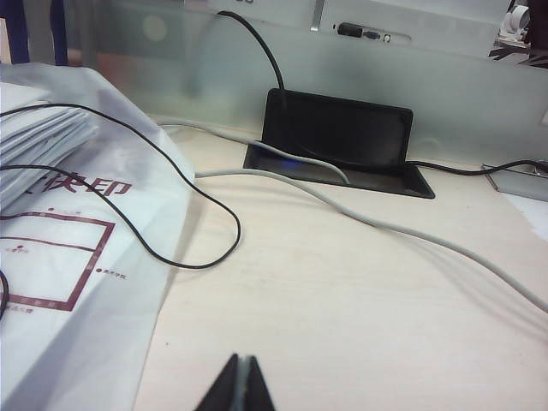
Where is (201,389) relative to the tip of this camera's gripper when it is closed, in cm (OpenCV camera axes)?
(-4.1, 7.6, 14.9)

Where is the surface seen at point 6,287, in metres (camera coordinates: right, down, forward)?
(-0.177, 0.052, 0.252)

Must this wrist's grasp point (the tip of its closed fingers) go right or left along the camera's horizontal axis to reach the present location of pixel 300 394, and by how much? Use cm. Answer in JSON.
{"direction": "right", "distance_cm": 2.1}

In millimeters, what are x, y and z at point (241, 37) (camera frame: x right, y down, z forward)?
(-58, -248, 571)

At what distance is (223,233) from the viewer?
0.388 metres

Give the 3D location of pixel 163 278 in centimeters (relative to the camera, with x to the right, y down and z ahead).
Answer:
(-9.4, 5.8, 31.4)

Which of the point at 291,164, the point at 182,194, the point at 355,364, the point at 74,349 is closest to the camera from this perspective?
the point at 74,349

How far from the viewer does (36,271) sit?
0.888 feet

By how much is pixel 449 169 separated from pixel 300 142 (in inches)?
9.45

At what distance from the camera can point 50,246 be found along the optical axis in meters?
0.293

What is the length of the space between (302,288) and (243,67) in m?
0.389

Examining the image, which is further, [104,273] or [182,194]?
[182,194]

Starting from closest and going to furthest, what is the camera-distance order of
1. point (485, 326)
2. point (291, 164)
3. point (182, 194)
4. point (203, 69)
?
point (485, 326)
point (182, 194)
point (291, 164)
point (203, 69)

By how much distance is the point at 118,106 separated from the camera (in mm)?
445

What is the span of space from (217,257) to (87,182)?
0.142 meters

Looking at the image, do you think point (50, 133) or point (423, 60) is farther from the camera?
point (423, 60)

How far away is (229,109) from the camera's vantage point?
2.056ft

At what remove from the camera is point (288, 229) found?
1.352 feet

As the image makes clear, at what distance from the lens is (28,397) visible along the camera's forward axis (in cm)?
21.0

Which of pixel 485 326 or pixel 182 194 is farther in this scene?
pixel 182 194

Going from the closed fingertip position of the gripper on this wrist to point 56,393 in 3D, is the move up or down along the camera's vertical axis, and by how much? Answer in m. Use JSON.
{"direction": "down", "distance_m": 0.068}

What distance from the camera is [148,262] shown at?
31.5 centimetres

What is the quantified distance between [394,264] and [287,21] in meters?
0.546

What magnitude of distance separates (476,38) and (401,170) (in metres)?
0.299

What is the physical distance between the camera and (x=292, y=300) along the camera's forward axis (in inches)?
12.67

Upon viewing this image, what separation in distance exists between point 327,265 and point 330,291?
35mm

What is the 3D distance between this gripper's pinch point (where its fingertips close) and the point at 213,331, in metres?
0.199
